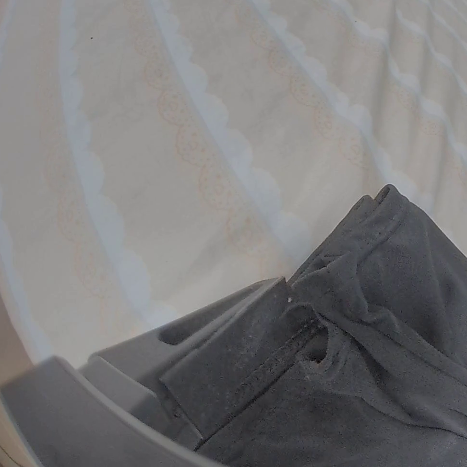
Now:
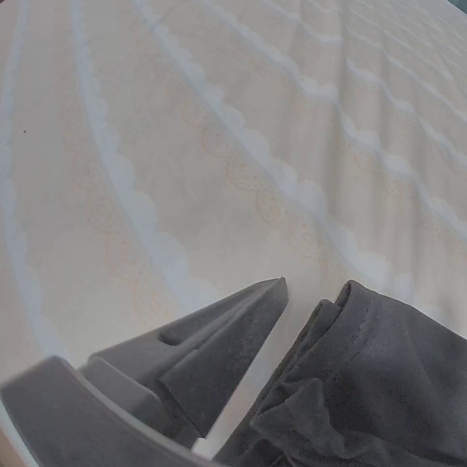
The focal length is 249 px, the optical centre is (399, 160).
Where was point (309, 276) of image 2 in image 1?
[354, 179]
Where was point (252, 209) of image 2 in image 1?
[310, 121]
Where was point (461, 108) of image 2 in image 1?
out of view
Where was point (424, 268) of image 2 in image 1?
[442, 196]
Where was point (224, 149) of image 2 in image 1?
[288, 70]
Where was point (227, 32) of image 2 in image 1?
out of view
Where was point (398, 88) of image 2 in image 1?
[439, 43]
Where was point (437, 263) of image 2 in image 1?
[454, 196]
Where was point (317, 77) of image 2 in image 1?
[369, 21]
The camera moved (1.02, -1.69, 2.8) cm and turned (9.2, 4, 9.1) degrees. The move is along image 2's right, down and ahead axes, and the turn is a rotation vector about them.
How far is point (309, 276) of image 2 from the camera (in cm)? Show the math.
Same point in image 1: (354, 179)
Lens distortion: too large to triangulate
Depth by eye ~ 11.3 cm
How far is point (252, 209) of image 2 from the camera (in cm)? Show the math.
Same point in image 1: (310, 121)
Lens distortion: too large to triangulate
Depth by eye ~ 12.1 cm
